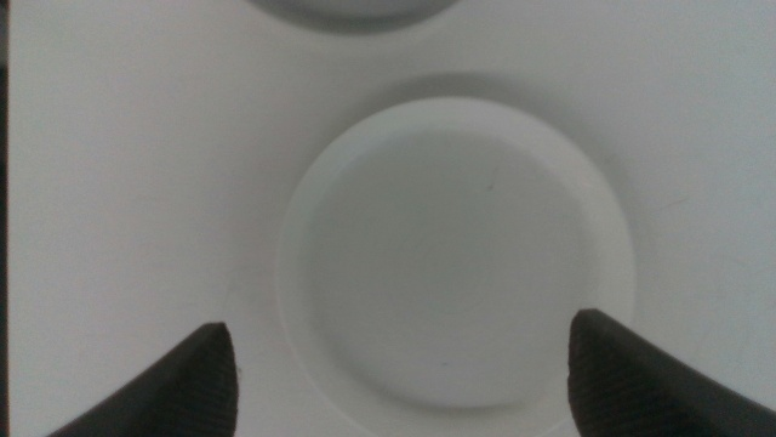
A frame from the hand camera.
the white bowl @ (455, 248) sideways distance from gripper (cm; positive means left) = -3.4
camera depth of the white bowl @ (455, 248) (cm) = 30.5
